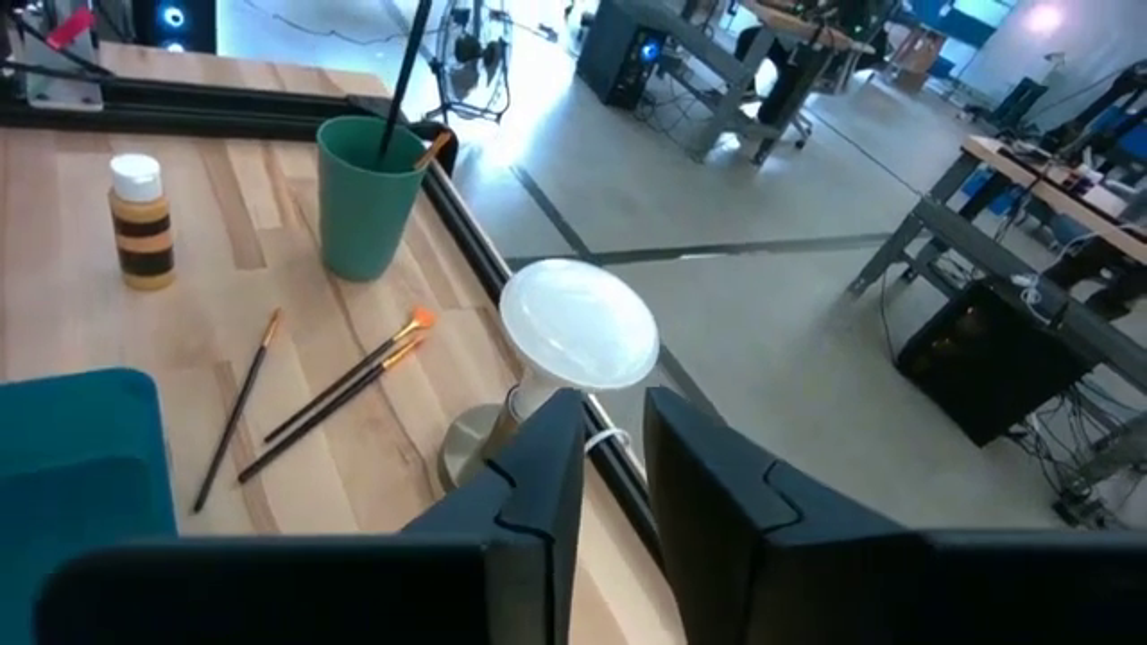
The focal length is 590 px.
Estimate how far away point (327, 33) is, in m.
2.879
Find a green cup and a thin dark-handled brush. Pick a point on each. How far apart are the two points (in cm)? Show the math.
Green cup: at (368, 185), depth ≈ 44.3 cm
Thin dark-handled brush: at (276, 316), depth ≈ 45.9 cm
Difference in the image plane ≈ 12.6 cm
Depth difference = 45.9 - 44.3 = 1.6 cm
Total distance = √(difference in the image plane² + depth difference²) = √(12.6² + 1.6²) = 12.7 cm
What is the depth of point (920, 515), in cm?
184.9
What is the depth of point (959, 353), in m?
2.259
